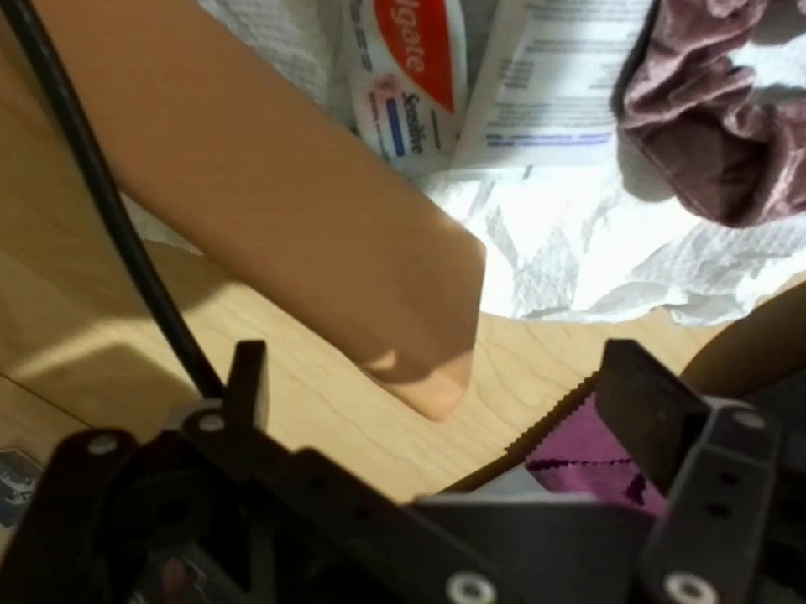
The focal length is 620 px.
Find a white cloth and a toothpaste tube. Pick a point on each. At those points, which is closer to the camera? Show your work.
White cloth: at (604, 252), depth ~ 22.2 cm
Toothpaste tube: at (405, 44), depth ~ 17.4 cm
Depths: 17.4 < 22.2
Answer: toothpaste tube
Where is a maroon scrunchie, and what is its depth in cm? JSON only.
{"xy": [756, 160], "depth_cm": 17.9}
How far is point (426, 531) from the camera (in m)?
0.08
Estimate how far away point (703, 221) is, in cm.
21.2
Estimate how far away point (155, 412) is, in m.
0.29
